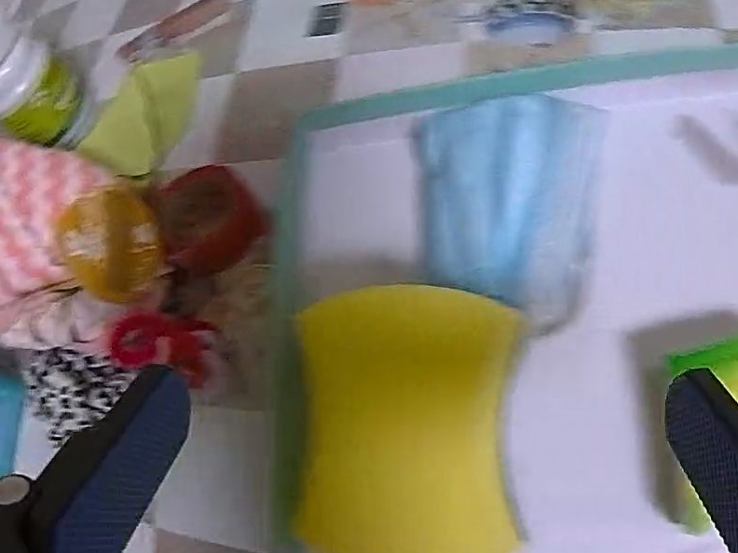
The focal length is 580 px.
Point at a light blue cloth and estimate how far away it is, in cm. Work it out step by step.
Position in the image: (505, 196)
Edges: (420, 209), (590, 209)
Span in pixels = 590 − 420 = 170 px
True span ≈ 6.7 cm
Distance = focal length × true span ÷ span in pixels = 580 × 6.7 ÷ 170 = 22.9 cm
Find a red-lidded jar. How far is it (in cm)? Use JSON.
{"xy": [206, 215], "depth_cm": 27.5}
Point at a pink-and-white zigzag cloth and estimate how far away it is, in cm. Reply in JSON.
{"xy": [10, 224], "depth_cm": 22.1}
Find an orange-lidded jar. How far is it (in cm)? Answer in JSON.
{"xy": [108, 243], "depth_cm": 21.3}
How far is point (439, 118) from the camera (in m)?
0.241
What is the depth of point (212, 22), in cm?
34.2
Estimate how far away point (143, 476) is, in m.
0.082
